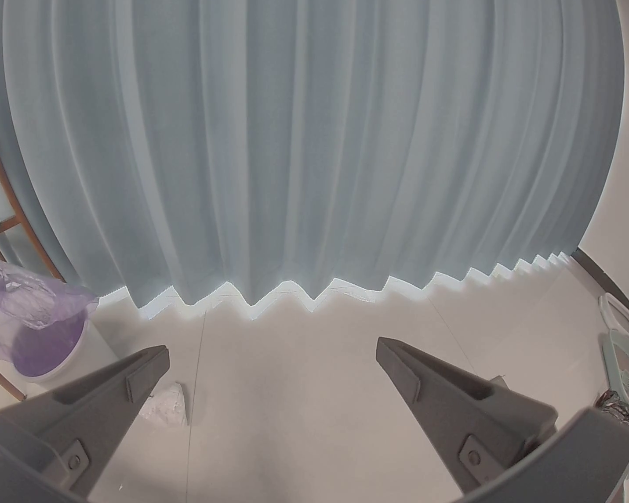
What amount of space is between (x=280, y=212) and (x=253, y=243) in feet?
0.367

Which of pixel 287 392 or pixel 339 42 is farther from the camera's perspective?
pixel 287 392

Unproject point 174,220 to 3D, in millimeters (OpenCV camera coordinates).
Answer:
(-348, -76, 502)

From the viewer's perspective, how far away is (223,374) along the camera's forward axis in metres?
0.572

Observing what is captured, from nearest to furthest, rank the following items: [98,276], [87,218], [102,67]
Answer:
[102,67] < [87,218] < [98,276]

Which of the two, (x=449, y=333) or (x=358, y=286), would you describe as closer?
(x=449, y=333)

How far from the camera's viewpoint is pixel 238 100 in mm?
350

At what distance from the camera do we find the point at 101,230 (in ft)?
1.424

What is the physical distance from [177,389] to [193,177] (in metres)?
0.529

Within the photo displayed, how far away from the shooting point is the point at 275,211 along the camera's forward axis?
0.592 m

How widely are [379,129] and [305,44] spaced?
0.229 metres

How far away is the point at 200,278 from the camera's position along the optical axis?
2.187 feet

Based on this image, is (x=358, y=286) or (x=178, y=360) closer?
(x=178, y=360)

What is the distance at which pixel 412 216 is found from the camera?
1.991 ft

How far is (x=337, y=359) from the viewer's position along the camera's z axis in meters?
0.665

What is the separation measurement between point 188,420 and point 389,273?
72.2 centimetres

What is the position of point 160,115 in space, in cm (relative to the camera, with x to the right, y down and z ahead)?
(-31.0, -28.1, 35.7)

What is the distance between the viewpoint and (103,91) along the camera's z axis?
299 mm

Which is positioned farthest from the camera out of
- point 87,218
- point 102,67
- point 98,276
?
point 98,276

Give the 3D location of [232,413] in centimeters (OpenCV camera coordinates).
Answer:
(-19.4, 41.9, 49.1)

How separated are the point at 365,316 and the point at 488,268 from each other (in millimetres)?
527

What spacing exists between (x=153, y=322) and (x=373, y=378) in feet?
2.396

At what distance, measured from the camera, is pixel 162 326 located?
2.117 ft
